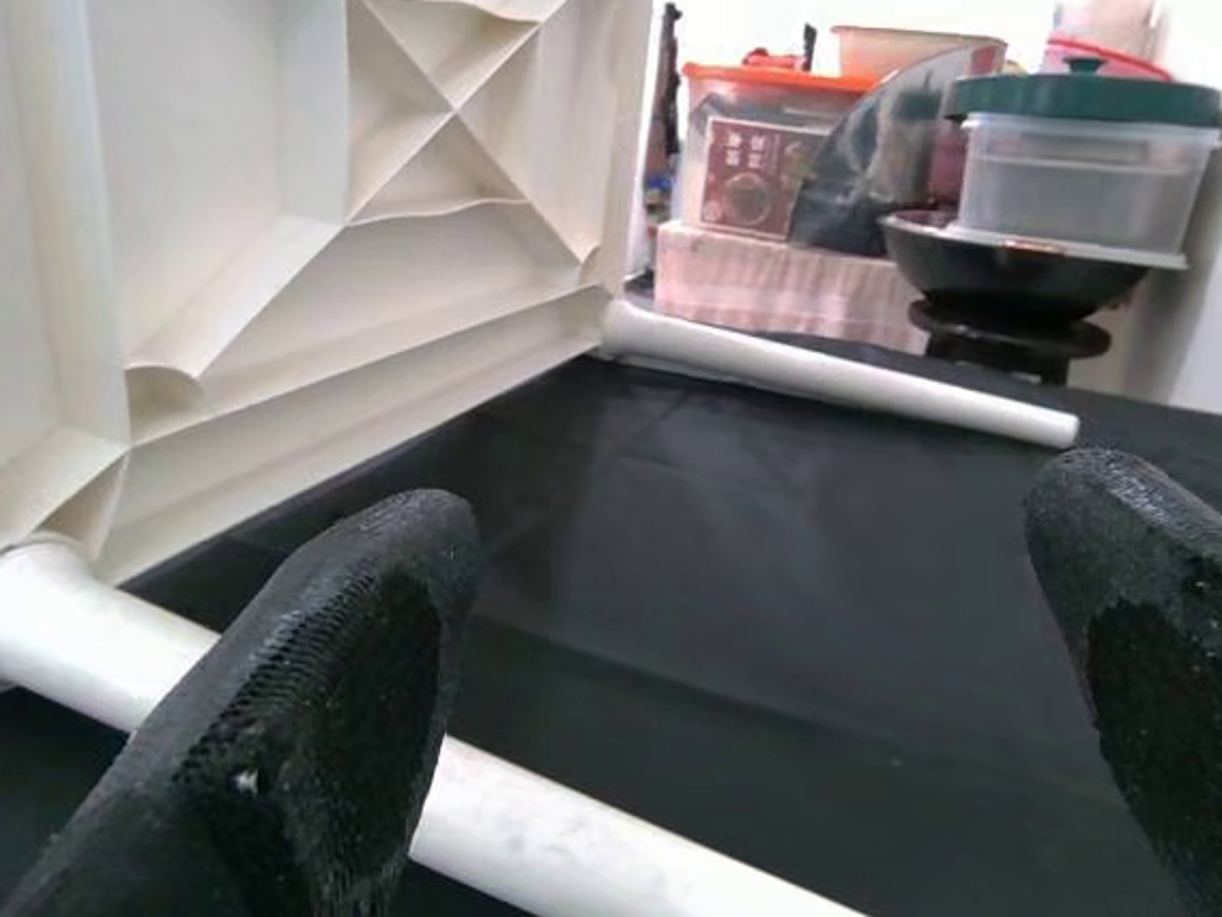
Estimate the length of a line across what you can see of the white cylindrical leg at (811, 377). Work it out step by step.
Real span ≈ 37.9 cm
Edges: (604, 325), (1073, 443)
Span in pixels = √((1073 - 604)² + (443 - 325)²) = 484 px
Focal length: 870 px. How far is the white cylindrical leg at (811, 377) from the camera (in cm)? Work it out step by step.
Distance from the camera = focal length × real span / span in pixels = 870 × 37.9 / 484 = 68.1 cm
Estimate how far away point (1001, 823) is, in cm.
28.8
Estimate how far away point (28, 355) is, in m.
0.27
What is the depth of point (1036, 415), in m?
0.68
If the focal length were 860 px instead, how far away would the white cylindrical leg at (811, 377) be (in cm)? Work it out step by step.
Distance from the camera = focal length × real span / span in pixels = 860 × 37.9 / 484 = 67.3 cm
